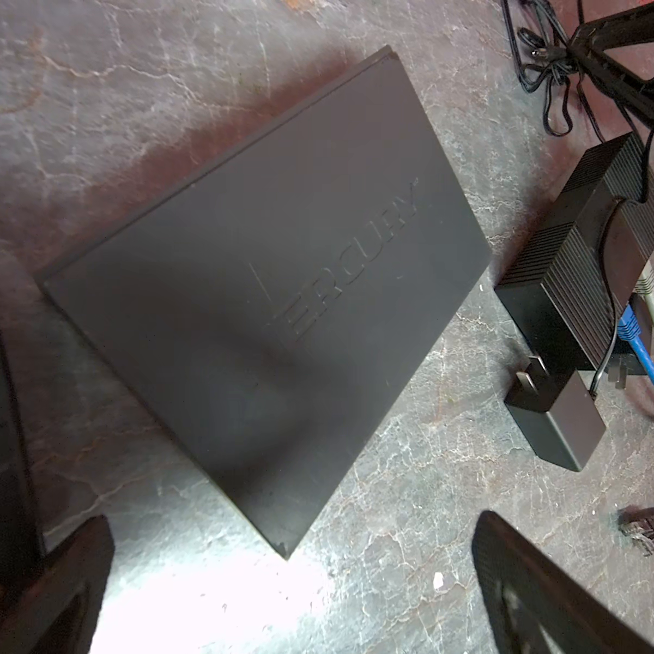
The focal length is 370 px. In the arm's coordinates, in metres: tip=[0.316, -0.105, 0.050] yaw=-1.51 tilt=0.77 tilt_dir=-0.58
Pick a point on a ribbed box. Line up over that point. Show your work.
Ribbed box: pixel (577, 265)
Going straight down, the gripper lands at: (258, 515)
Error right in the image ~ 0.204 m
Error up in the image ~ 0.098 m
Image right, in the arm's axes = (cos(yaw), sin(yaw)) = (cos(-1.51), sin(-1.51)) = (0.061, -0.998)
Image up, in the arm's axes = (-sin(yaw), cos(yaw)) = (0.998, 0.061)
Move = error right * image right + error up * image up = 0.204 * (0.061, -0.998) + 0.098 * (0.998, 0.061) = (0.110, -0.198) m
Goal = tip + move = (0.316, -0.105) + (0.110, -0.198) = (0.426, -0.303) m
Length of the move = sqrt(0.110**2 + (-0.198)**2) = 0.227 m
Lined up already (within 0.02 m)? 0.227 >= 0.02, so no
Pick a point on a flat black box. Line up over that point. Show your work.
Flat black box: pixel (270, 317)
Going straight down, the gripper lands at: (258, 515)
Error right in the image ~ 0.003 m
Error up in the image ~ 0.055 m
Image right, in the arm's axes = (cos(yaw), sin(yaw)) = (cos(-1.51), sin(-1.51)) = (0.061, -0.998)
Image up, in the arm's axes = (-sin(yaw), cos(yaw)) = (0.998, 0.061)
Move = error right * image right + error up * image up = 0.003 * (0.061, -0.998) + 0.055 * (0.998, 0.061) = (0.055, 0.000) m
Goal = tip + move = (0.316, -0.105) + (0.055, 0.000) = (0.371, -0.105) m
Length of the move = sqrt(0.055**2 + 0.000**2) = 0.055 m
Lined up already (within 0.02 m)? 0.055 >= 0.02, so no
